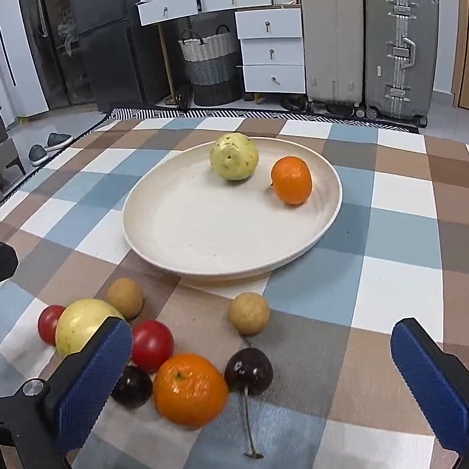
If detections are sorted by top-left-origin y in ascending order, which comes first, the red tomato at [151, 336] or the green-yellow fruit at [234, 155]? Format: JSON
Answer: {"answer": "the green-yellow fruit"}
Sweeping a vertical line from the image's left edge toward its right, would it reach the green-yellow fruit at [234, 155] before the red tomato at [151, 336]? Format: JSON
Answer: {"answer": "no"}
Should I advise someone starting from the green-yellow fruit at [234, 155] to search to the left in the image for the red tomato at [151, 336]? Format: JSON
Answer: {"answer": "yes"}
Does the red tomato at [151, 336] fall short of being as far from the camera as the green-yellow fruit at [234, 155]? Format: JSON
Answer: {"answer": "yes"}
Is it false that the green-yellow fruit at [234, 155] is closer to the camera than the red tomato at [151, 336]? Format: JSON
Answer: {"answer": "yes"}
